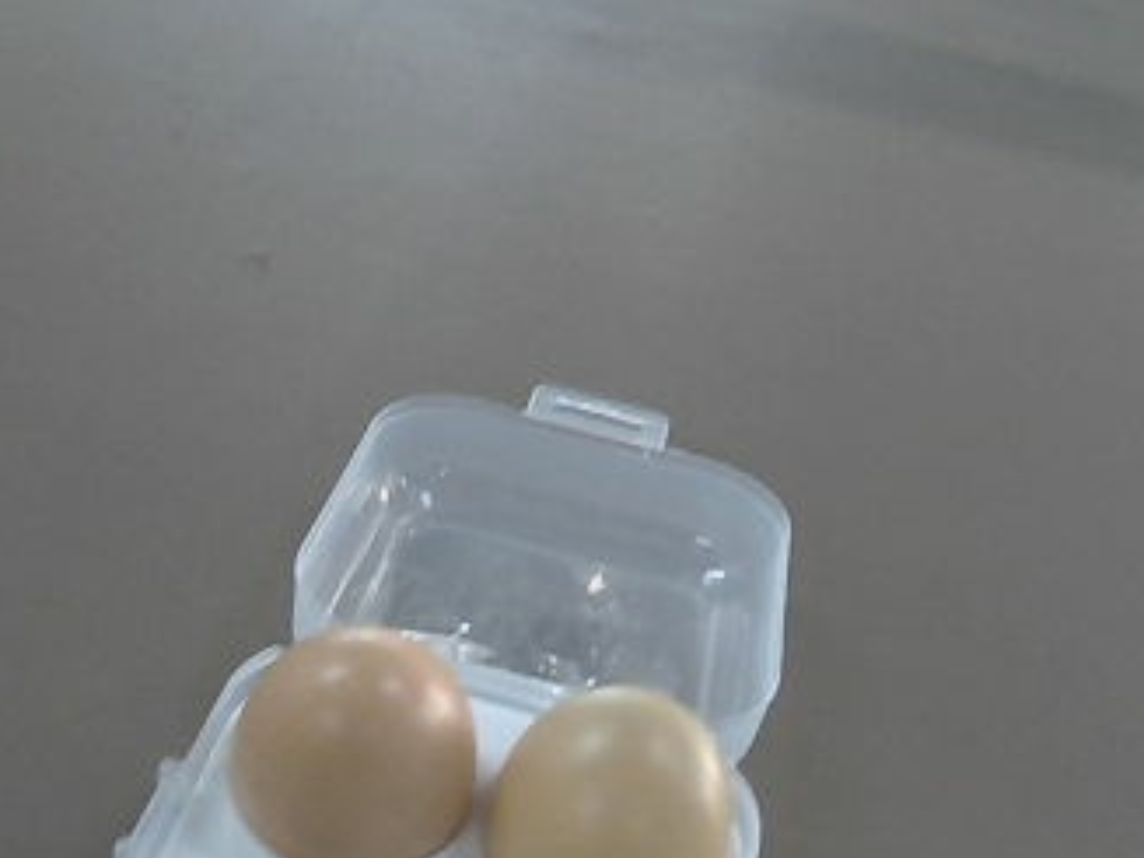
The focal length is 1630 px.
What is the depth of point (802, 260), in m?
0.547
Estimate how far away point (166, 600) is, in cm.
35.8
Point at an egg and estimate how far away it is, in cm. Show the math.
Position in the image: (355, 733)
Edges: (232, 751), (474, 751)
Span in the image = 474 - 232 = 242 px
Actual span ≈ 4.0 cm
Depth = focal length * actual span / span in the image = 1630 * 4.0 / 242 = 26.9 cm
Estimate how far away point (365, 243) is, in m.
0.496
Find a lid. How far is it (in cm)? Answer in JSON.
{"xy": [572, 555], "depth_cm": 39.6}
